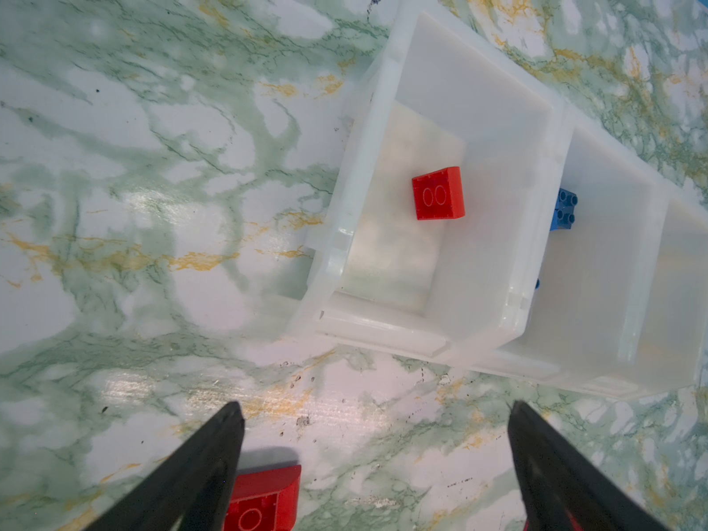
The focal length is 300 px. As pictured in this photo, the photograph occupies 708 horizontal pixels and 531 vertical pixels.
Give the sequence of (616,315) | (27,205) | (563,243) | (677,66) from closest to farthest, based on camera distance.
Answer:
(27,205), (616,315), (563,243), (677,66)

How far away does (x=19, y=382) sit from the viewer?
17.3cm

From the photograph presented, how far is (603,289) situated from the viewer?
232mm

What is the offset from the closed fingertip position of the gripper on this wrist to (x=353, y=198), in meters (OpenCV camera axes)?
(-0.005, -0.075, 0.042)

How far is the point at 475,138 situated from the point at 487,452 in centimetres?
26.9

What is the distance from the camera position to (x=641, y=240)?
0.21 m

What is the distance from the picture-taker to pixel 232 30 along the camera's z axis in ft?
0.60

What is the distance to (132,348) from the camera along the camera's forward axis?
0.19 metres

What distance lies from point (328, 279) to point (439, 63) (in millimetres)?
134

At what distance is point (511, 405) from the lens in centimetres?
29.0

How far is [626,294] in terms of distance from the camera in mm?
216

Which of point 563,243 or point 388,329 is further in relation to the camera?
point 563,243

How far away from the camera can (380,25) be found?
21.2 cm

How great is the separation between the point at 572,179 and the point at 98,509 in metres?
0.40

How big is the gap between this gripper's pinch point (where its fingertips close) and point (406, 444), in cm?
18.9

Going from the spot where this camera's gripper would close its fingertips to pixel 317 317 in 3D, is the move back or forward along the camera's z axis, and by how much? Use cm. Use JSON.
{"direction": "forward", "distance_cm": 7.5}

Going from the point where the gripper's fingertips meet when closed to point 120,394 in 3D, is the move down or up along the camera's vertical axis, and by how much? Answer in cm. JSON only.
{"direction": "down", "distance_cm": 2.5}

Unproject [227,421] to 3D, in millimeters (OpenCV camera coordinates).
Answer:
(-36, 42, 92)

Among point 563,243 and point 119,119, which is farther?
point 563,243

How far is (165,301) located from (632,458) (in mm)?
536

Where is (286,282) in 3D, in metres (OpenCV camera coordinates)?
(-0.045, 0.010, 0.211)

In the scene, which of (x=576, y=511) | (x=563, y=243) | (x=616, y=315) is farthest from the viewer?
(x=563, y=243)

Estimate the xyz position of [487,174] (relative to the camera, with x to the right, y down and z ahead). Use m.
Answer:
(0.101, -0.064, 0.214)

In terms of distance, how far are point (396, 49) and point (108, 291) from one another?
199 millimetres

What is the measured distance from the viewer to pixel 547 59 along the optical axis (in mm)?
265

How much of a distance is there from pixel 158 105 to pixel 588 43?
39.5cm
